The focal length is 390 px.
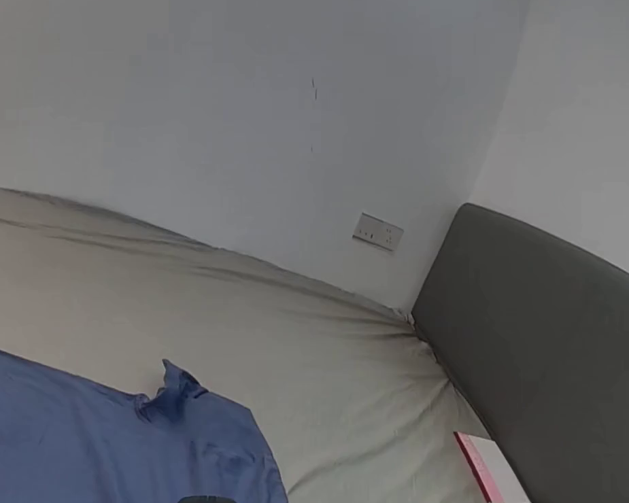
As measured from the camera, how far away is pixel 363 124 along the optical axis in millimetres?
1342

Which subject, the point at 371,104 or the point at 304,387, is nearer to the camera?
the point at 304,387

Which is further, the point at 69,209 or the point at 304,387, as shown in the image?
the point at 69,209

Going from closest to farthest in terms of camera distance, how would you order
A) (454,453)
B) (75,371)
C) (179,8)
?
1. (75,371)
2. (454,453)
3. (179,8)

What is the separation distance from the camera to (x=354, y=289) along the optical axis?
1496 mm

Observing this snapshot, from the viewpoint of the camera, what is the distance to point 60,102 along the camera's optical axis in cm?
114.2

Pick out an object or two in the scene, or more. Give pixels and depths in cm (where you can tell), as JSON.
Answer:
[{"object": "dark padded headboard", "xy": [619, 451]}, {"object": "pink flat box", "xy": [485, 467], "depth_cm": 71.2}]

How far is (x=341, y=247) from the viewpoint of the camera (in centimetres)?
144.7

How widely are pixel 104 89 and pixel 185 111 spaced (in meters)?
0.31

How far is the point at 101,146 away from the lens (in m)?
1.21

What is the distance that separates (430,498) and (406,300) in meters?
1.01

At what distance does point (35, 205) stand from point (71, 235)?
304 millimetres

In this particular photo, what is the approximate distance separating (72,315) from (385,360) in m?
0.79

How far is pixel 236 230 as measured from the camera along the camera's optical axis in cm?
137.3

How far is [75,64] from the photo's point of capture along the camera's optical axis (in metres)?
1.12

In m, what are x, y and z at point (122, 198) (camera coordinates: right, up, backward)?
(-0.676, 0.218, -1.274)

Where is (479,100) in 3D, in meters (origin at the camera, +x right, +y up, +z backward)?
(0.646, 0.591, -1.373)

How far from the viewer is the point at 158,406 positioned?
19.11 inches
